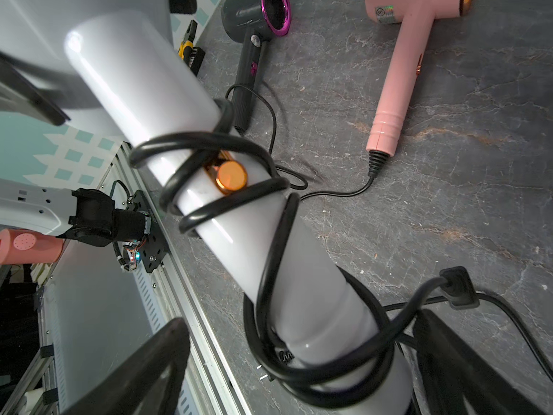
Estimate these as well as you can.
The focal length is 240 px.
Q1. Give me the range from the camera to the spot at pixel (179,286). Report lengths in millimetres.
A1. 473 mm from the camera.

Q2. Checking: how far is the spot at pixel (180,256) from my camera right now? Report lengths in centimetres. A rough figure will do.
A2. I'd say 49 cm.

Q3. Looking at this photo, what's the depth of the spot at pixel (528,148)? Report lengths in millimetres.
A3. About 212 mm from the camera.

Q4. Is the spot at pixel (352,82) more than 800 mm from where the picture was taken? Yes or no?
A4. No.

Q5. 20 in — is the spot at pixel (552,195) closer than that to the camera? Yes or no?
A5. Yes.

